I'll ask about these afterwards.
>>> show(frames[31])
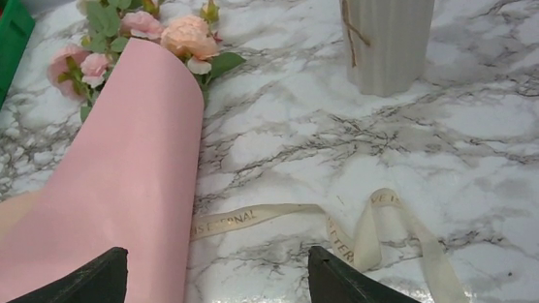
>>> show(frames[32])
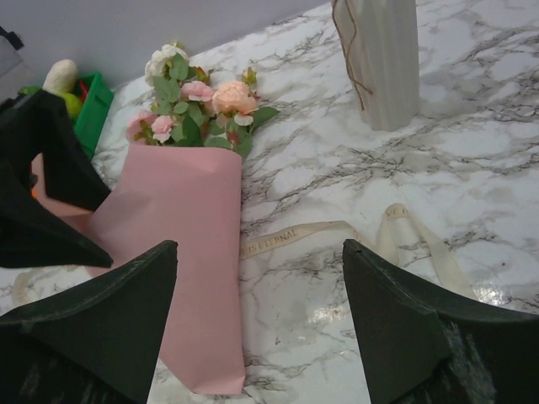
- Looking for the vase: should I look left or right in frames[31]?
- Right
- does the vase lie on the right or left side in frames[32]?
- Right
